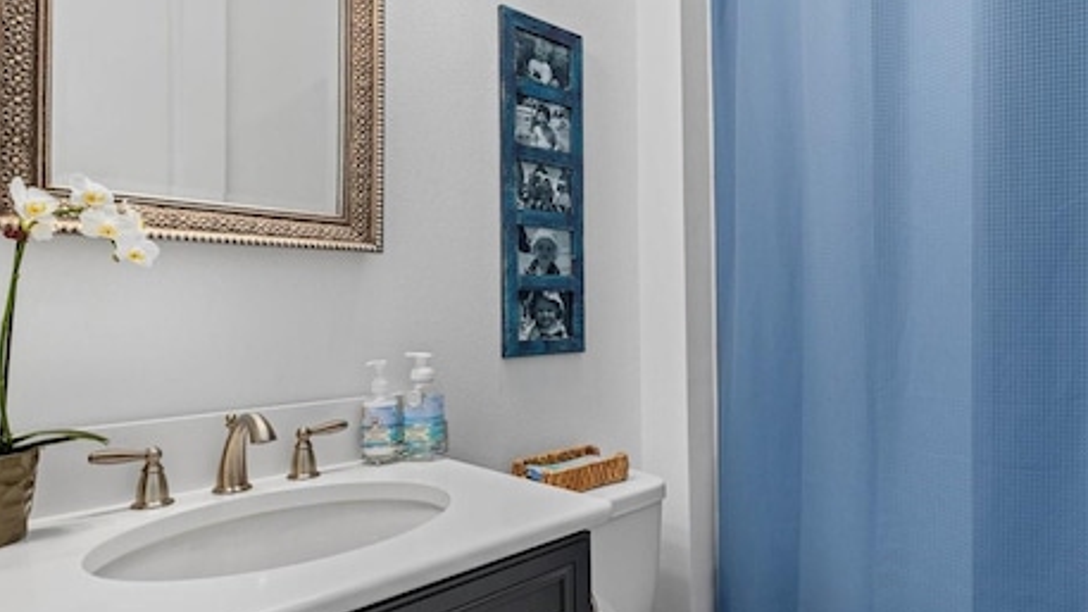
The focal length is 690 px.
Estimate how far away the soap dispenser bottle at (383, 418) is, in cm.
116.2
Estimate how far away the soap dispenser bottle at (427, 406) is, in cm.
119.2
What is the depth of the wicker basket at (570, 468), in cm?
138.9
